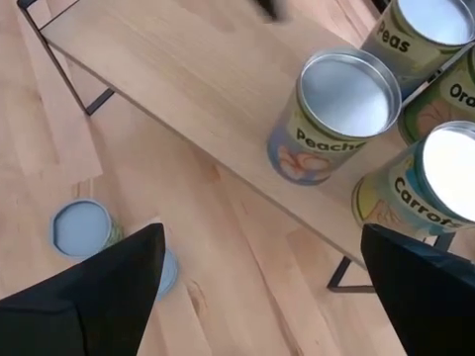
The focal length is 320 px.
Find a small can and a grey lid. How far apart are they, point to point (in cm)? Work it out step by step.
Small can: pixel (342, 109), depth ≈ 20.5 cm
Grey lid: pixel (80, 222), depth ≈ 34.5 cm
Difference in the image plane ≈ 25.3 cm
Depth difference = 34.5 - 20.5 = 14.0 cm
Straight-line distance = √(difference in the image plane² + depth difference²) = √(25.3² + 14.0²) = 28.9 cm
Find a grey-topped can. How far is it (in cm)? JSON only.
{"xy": [424, 30], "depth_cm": 23.1}
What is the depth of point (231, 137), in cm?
29.4
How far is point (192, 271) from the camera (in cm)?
39.2
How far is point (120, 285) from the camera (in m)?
0.073
